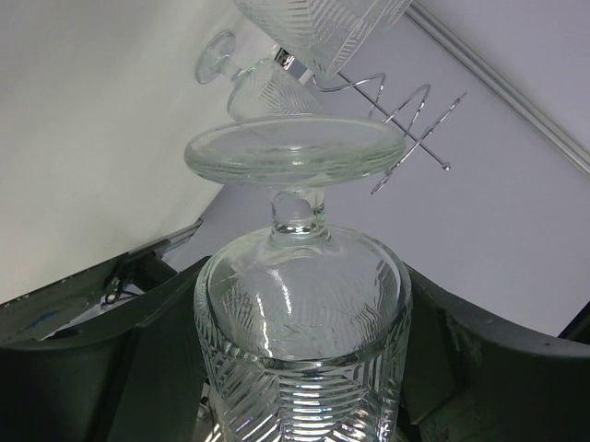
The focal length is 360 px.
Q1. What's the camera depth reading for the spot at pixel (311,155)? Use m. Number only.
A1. 0.092

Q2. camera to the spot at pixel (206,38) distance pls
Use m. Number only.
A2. 0.302

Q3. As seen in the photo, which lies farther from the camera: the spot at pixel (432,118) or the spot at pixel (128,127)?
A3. spot at pixel (432,118)

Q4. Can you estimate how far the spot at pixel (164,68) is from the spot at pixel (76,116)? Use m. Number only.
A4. 0.082

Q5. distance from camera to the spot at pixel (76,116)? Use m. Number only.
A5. 0.232

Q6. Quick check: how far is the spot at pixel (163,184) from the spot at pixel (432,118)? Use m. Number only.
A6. 0.694

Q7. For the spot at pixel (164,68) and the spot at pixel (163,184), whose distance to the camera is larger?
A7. spot at pixel (163,184)

